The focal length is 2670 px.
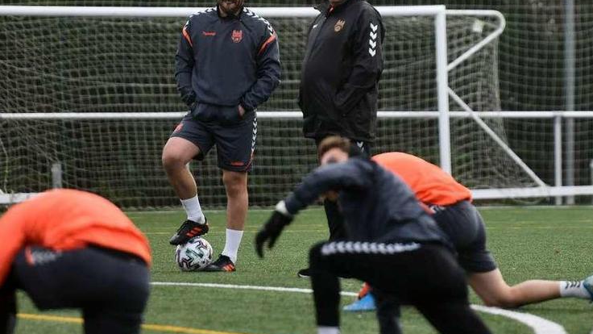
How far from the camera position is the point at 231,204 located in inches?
731

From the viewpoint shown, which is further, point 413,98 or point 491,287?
point 413,98

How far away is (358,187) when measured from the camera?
1030 cm

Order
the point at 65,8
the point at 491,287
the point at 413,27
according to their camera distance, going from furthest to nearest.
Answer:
the point at 413,27 > the point at 65,8 > the point at 491,287

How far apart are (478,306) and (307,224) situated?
43.3 ft

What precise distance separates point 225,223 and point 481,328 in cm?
1771

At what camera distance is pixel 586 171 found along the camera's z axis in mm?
40460

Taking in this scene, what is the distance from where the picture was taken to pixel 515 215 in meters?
30.6

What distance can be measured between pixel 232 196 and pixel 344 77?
227 cm

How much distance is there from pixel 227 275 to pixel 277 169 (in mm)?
16502

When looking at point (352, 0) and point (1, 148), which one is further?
point (1, 148)

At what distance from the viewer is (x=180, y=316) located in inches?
535

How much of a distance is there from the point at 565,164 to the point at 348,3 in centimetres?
2371

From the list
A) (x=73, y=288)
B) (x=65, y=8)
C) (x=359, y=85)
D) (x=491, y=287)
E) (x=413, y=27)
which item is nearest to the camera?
(x=73, y=288)

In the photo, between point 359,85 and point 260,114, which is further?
point 260,114

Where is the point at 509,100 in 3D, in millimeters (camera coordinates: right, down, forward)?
(3215, -1003, 40216)

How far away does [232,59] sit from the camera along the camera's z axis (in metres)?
18.4

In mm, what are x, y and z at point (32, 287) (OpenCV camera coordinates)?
(-937, 428, 9469)

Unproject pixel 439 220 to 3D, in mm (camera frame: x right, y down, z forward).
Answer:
(696, 261, 12966)

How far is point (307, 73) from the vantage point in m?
16.7

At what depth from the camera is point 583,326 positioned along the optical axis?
518 inches

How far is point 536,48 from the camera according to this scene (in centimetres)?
4203

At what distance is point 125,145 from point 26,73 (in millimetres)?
2442
